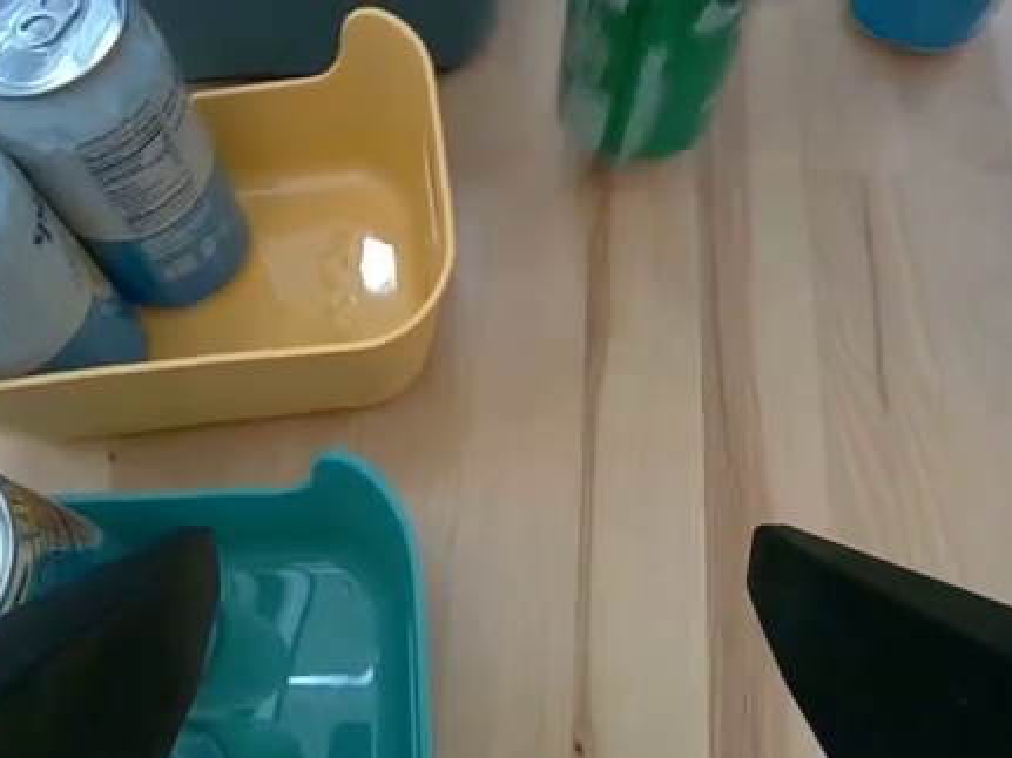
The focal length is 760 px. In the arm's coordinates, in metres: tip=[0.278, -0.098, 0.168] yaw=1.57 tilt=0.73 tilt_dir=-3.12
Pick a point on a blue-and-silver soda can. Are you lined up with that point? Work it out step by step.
Blue-and-silver soda can: pixel (76, 92)
Going straight down, the gripper lands at: (472, 664)
Gap right in the image ≈ -0.114 m
Gap up in the image ≈ 0.151 m
Image right, in the arm's axes = (cos(yaw), sin(yaw)) = (cos(1.57), sin(1.57)) = (0.001, 1.000)
Image up, in the arm's axes = (-sin(yaw), cos(yaw)) = (-1.000, 0.001)
Move = gap right · image right + gap up · image up = -0.114 · (0.001, 1.000) + 0.151 · (-1.000, 0.001) = (-0.151, -0.114) m
Goal = tip + move = (0.278, -0.098) + (-0.151, -0.114) = (0.127, -0.212) m
Length of the move = √((-0.151)² + (-0.114)²) = 0.189 m
Lined up (within 0.02 m)? 0.189 ≥ 0.02, so no
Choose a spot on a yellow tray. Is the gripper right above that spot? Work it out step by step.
Yellow tray: pixel (325, 141)
Going straight down, the gripper lands at: (472, 664)
Gap right in the image ≈ -0.060 m
Gap up in the image ≈ 0.218 m
Image right, in the arm's axes = (cos(yaw), sin(yaw)) = (cos(1.57), sin(1.57)) = (0.001, 1.000)
Image up, in the arm's axes = (-sin(yaw), cos(yaw)) = (-1.000, 0.001)
Move = gap right · image right + gap up · image up = -0.060 · (0.001, 1.000) + 0.218 · (-1.000, 0.001) = (-0.218, -0.060) m
Goal = tip + move = (0.278, -0.098) + (-0.218, -0.060) = (0.060, -0.158) m
Length of the move = √((-0.218)² + (-0.060)²) = 0.226 m
Lined up (within 0.02 m)? 0.226 ≥ 0.02, so no
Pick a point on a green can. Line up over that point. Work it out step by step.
Green can: pixel (649, 48)
Going straight down, the gripper lands at: (472, 664)
Gap right in the image ≈ 0.063 m
Gap up in the image ≈ 0.191 m
Image right, in the arm's axes = (cos(yaw), sin(yaw)) = (cos(1.57), sin(1.57)) = (0.001, 1.000)
Image up, in the arm's axes = (-sin(yaw), cos(yaw)) = (-1.000, 0.001)
Move = gap right · image right + gap up · image up = 0.063 · (0.001, 1.000) + 0.191 · (-1.000, 0.001) = (-0.191, 0.063) m
Goal = tip + move = (0.278, -0.098) + (-0.191, 0.063) = (0.087, -0.035) m
Length of the move = √((-0.191)² + 0.063²) = 0.201 m
Lined up already (within 0.02 m)? 0.201 ≥ 0.02, so no
